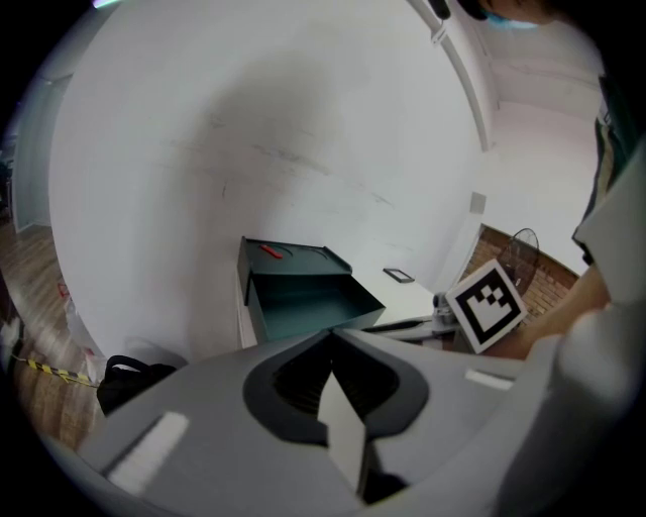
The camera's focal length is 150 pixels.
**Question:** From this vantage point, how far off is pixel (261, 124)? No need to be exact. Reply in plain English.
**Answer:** The camera is 24 centimeters from pixel (261, 124).

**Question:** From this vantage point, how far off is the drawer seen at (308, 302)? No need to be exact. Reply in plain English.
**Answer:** The camera is 32 centimeters from the drawer seen at (308, 302).

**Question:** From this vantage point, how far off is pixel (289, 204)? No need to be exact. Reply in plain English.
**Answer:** The camera is 36 centimeters from pixel (289, 204).

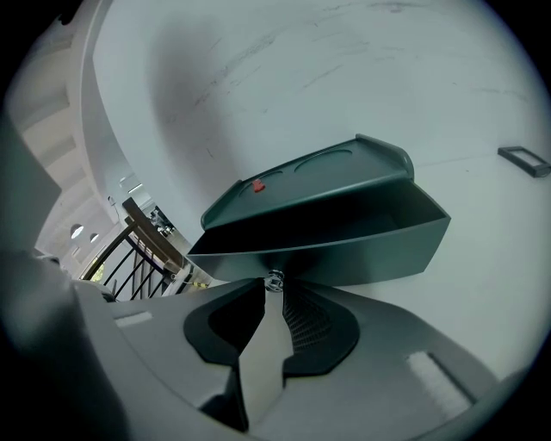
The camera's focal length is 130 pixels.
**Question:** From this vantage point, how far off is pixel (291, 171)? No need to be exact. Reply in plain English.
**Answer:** The camera is 19 centimeters from pixel (291, 171).

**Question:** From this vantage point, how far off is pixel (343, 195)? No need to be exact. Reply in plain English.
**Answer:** The camera is 10 centimeters from pixel (343, 195).

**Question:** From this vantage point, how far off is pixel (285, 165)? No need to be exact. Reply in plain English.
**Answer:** The camera is 23 centimeters from pixel (285, 165).

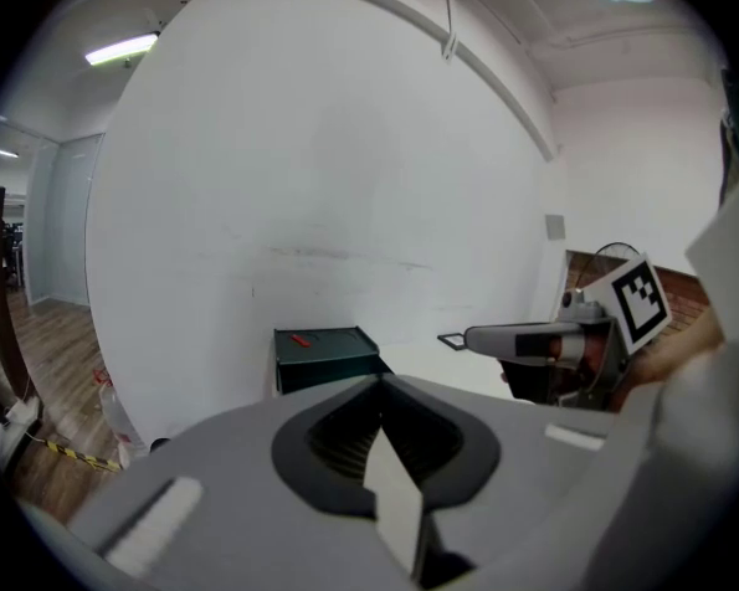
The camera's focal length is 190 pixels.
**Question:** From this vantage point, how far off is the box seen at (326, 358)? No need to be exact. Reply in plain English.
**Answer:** The camera is 39 centimeters from the box seen at (326, 358).

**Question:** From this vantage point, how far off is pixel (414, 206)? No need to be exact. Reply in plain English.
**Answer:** The camera is 53 centimeters from pixel (414, 206).

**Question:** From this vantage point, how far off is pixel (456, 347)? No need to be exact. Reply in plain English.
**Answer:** The camera is 67 centimeters from pixel (456, 347).

